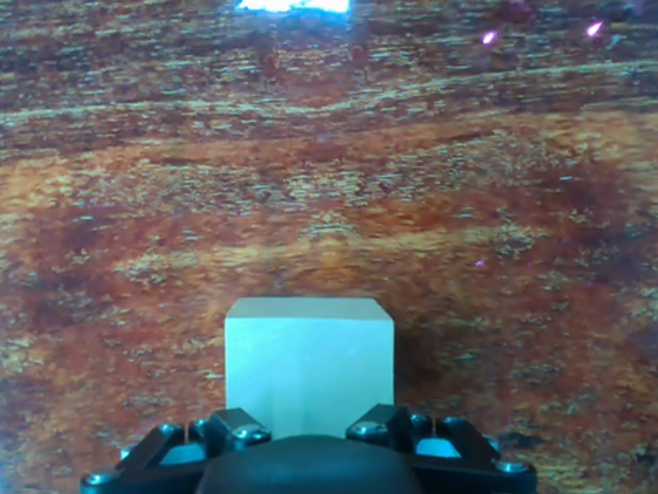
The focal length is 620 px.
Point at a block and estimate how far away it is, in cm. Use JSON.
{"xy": [309, 345], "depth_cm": 17.7}
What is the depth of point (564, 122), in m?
0.269
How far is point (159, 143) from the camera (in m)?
0.271
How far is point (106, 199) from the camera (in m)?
0.271
